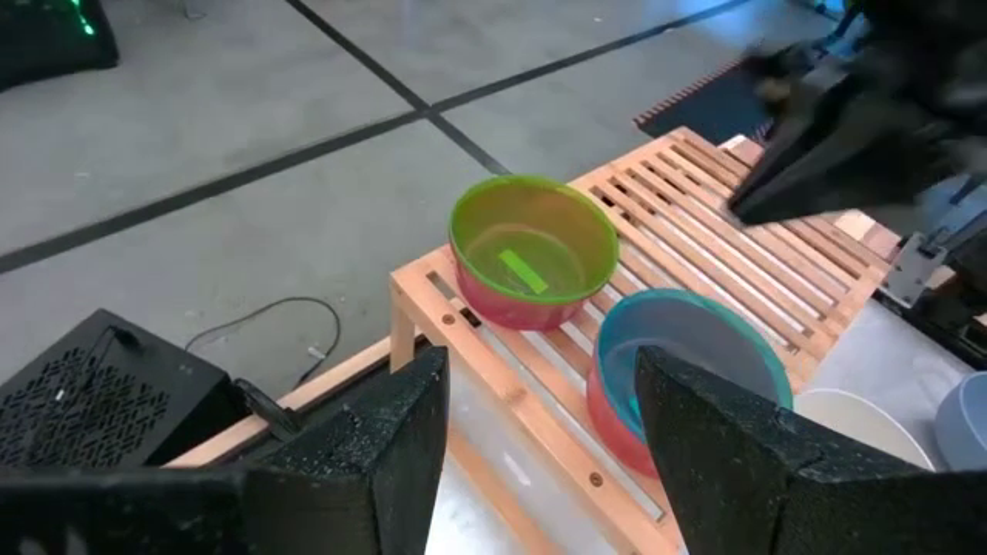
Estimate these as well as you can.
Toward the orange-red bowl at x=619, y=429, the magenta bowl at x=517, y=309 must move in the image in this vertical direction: down.
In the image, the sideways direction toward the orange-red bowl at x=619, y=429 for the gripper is right.
